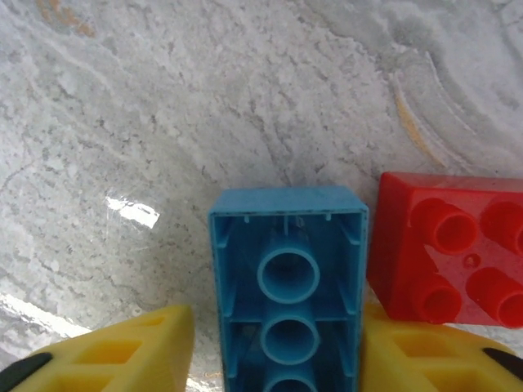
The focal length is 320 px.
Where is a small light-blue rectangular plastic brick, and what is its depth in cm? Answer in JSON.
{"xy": [289, 245], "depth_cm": 6.9}
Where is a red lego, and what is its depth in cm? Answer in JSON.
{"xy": [445, 259], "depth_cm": 7.0}
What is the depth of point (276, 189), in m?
0.082
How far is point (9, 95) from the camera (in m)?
0.082
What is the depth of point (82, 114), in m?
0.082
